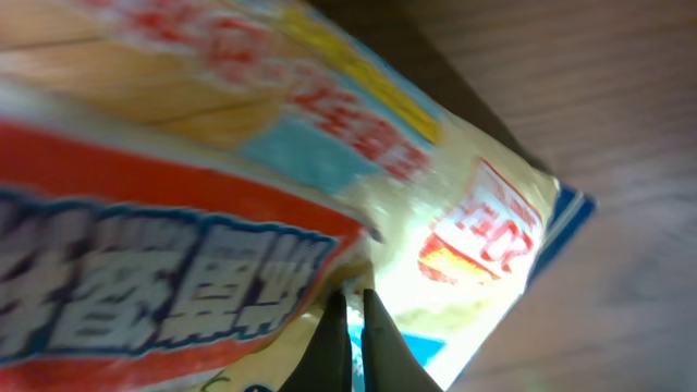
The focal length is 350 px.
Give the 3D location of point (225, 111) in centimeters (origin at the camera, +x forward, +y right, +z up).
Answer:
(7.8, -2.6, 1.8)

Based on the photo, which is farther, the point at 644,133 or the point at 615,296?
the point at 615,296

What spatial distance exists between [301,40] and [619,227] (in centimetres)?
14.0

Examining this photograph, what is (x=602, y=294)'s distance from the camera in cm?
15.4

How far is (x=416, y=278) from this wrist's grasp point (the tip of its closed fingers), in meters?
0.031

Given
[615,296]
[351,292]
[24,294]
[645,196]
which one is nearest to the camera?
[24,294]

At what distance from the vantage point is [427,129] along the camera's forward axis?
0.313ft

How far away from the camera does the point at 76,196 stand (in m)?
0.068

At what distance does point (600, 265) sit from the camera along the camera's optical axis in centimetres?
14.6

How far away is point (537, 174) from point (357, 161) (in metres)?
0.066

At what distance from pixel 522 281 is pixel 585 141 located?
0.054 m

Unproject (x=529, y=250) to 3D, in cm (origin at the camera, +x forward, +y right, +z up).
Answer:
(12.4, 6.5, -2.0)

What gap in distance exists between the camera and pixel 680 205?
5.49 inches

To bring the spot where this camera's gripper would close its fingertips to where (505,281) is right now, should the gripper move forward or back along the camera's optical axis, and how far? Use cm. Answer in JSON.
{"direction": "forward", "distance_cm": 3.2}

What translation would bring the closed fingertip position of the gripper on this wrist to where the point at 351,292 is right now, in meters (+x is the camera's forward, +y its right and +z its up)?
(0.007, 0.002, 0.007)

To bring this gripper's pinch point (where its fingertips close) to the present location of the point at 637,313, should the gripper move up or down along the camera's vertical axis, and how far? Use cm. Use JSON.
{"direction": "down", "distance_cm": 2.1}

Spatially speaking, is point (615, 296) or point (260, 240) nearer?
point (260, 240)

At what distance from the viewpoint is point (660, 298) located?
0.163m

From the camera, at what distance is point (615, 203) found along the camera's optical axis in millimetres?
133

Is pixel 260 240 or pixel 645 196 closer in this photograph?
pixel 260 240

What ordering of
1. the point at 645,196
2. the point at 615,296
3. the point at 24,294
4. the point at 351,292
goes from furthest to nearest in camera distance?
the point at 615,296
the point at 645,196
the point at 351,292
the point at 24,294

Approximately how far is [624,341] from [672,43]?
0.461 feet

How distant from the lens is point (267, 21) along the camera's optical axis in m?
0.076

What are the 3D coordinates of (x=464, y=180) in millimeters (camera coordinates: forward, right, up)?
(104, 35, 4)

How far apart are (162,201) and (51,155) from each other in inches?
0.83

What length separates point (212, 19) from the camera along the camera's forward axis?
0.071 metres

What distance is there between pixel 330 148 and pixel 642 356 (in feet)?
0.676
